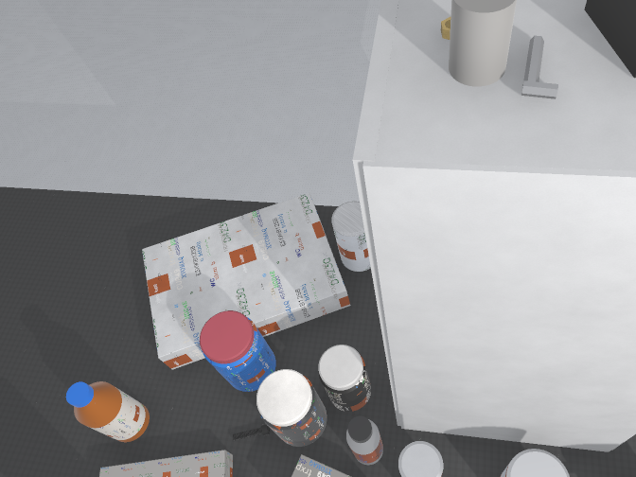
what depth is the can near (351, 237) at
[cm] Use a full sentence. Seen from the camera, the can near (351, 237) lies at a depth of 84.5 cm.
Give me the range from the camera to the surface at (631, 216). [cm] Tell me briefly. The surface at (631, 216) is at a depth of 28.9 cm.
What depth would a depth sensor at the camera report for the hex key near (534, 73)? [cm] Use a full sentence. From the viewpoint of this photo, the hex key near (534, 73) is 30.1 cm away.
Length of the straight line joining the jar near (344, 378) and the hex key near (534, 73)? [cm] Use a full sentence. Taking depth into account, the jar near (344, 378) and the hex key near (534, 73) are 51.7 cm apart.
Which is the closer of the two, the jar near (344, 378) or the surface at (64, 67)? Use a full sentence. Between the jar near (344, 378) and the surface at (64, 67), the one closer to the camera is the jar near (344, 378).
Range to the surface at (129, 33)? [cm] Tell me briefly. The surface at (129, 33) sits 256.3 cm from the camera.
